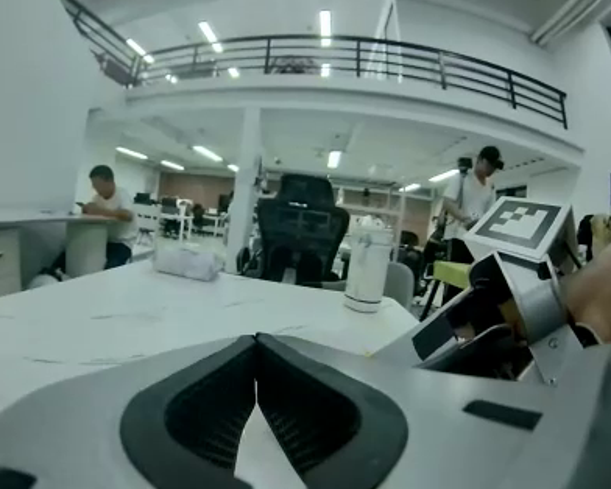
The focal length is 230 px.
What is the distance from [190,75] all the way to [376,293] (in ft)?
15.21

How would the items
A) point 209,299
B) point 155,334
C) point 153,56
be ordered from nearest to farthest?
point 155,334, point 209,299, point 153,56

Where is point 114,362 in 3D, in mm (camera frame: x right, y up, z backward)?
(-201, -139, -194)

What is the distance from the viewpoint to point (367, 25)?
432.2 centimetres

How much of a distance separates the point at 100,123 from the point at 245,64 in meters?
3.39

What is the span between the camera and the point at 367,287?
1.689ft

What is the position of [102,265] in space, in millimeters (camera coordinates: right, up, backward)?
(-1453, -192, -1311)

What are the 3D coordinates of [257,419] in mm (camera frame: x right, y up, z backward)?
(-36, -162, -190)

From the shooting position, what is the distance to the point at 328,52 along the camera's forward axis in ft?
10.33

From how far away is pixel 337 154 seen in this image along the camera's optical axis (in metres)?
4.74

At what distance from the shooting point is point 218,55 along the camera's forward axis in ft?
10.82

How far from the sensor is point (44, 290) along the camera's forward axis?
0.26 meters

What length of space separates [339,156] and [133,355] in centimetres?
513.1

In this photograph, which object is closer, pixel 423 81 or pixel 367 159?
pixel 423 81

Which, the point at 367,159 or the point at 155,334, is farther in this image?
the point at 367,159

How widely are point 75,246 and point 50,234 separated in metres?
0.34

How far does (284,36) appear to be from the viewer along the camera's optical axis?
9.640ft

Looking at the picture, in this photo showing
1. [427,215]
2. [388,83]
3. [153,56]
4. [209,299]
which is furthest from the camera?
[427,215]

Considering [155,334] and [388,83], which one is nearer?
[155,334]

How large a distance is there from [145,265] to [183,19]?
6917 mm

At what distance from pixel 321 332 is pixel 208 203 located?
22.214 ft

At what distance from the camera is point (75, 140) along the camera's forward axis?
1.20 metres

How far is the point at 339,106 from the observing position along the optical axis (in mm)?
2942
